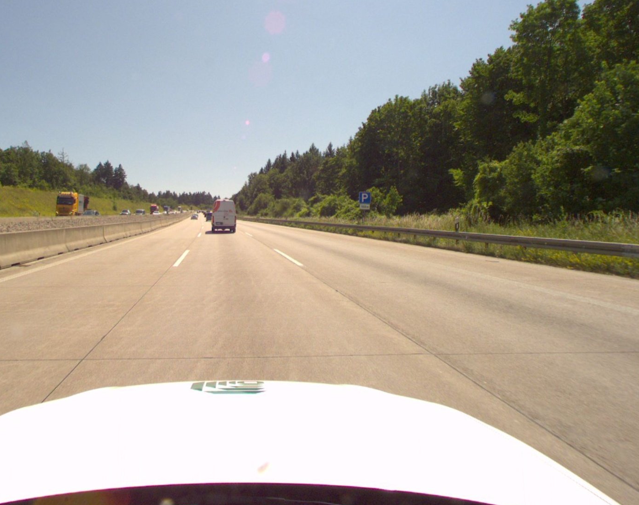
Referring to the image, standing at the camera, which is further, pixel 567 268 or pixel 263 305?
pixel 567 268

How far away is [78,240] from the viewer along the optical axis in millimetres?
18765

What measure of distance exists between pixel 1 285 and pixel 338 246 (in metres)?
14.9

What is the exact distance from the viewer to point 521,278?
37.7 ft

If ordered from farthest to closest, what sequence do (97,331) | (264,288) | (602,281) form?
(602,281) → (264,288) → (97,331)

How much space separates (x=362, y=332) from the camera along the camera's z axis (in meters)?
6.18

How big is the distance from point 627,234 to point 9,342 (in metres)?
17.0

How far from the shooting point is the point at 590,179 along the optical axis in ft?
74.3

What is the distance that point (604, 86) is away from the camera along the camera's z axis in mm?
23305

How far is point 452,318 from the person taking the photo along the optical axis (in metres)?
7.15

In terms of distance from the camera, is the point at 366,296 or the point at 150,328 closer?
the point at 150,328

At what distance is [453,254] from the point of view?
689 inches

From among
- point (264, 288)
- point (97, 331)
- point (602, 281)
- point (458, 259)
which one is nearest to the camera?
point (97, 331)

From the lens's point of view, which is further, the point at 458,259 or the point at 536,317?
the point at 458,259

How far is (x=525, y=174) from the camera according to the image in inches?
1094

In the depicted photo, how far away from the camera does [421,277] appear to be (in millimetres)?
11281

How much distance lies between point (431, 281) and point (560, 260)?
5.22 metres

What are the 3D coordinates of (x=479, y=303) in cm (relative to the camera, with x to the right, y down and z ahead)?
(248, 79, 823)

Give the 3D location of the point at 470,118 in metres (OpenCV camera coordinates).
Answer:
(15.56, -14.38, 51.99)

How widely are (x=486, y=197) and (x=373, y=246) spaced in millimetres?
13302

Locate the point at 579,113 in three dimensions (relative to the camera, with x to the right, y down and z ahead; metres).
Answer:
(12.28, -6.87, 24.80)

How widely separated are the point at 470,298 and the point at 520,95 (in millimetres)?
37937

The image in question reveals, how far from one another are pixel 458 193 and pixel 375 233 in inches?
1460
